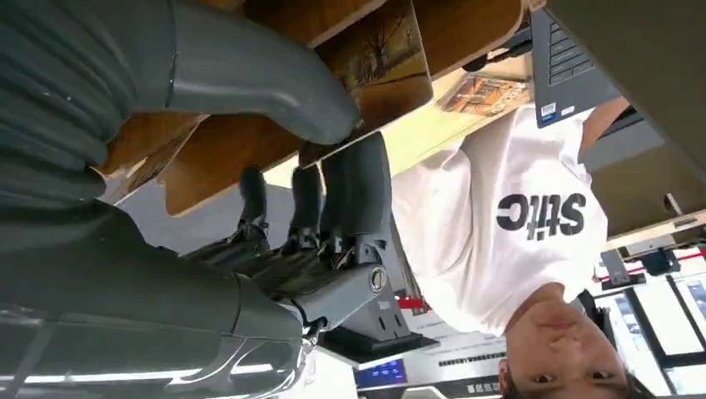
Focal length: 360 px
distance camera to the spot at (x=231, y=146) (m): 0.185
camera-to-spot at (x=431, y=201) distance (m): 0.535
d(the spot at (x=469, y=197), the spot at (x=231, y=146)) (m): 0.436
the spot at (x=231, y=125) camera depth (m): 0.188
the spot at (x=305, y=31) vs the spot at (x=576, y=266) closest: spot at (x=305, y=31)
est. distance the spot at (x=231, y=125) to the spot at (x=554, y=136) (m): 0.547
